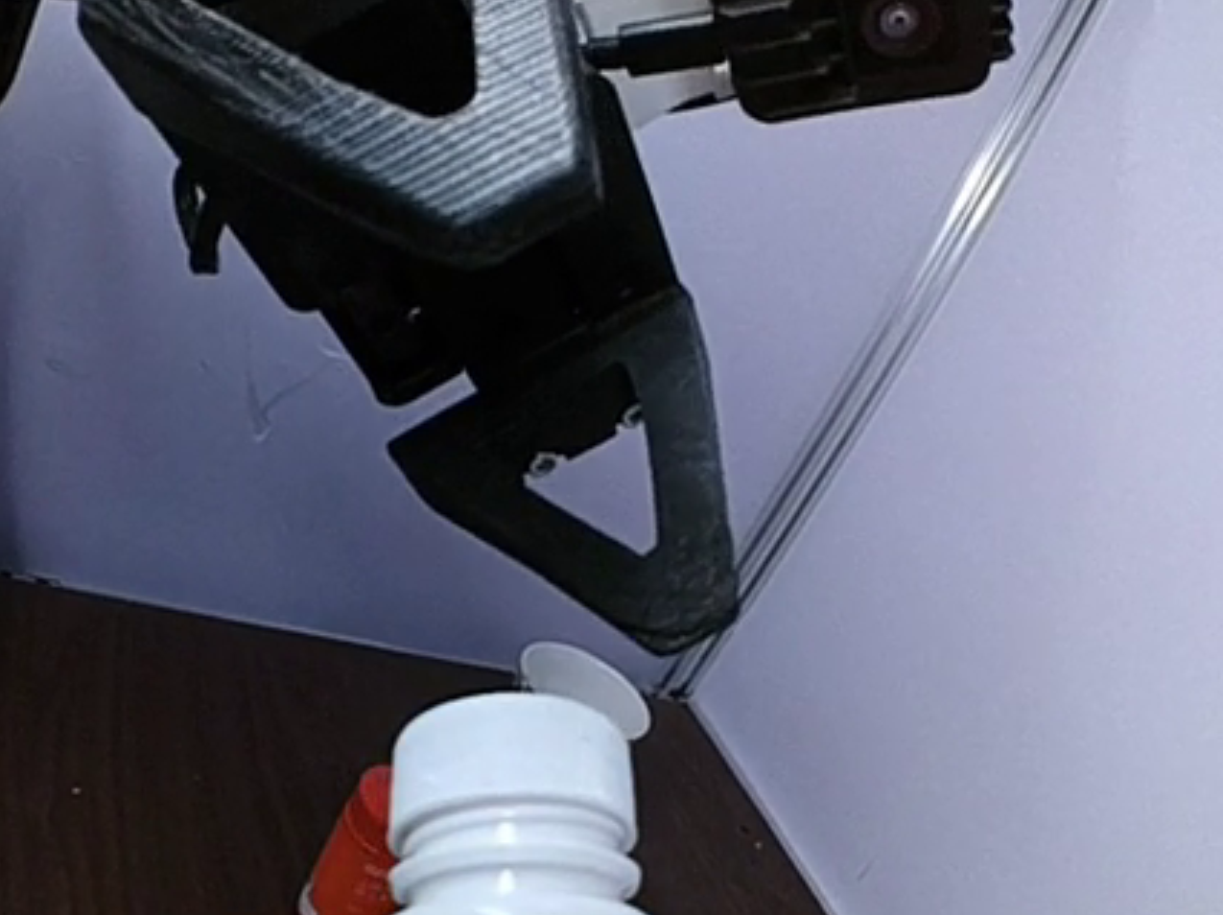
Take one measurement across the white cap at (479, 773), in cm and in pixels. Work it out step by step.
Real size ≈ 2.3 cm
Edges: (394, 776), (632, 770)
Apparent size = √((632 − 394)² + (776 − 770)²) = 238 px
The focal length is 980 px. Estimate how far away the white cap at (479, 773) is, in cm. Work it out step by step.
Distance = focal length × real size ÷ apparent size = 980 × 2.3 ÷ 238 = 9.5 cm
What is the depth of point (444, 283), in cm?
18.5
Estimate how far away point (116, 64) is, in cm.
10.1
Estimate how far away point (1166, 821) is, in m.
0.577
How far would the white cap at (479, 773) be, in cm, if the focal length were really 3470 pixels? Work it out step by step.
Distance = focal length × real size ÷ apparent size = 3470 × 2.3 ÷ 238 = 33.5 cm
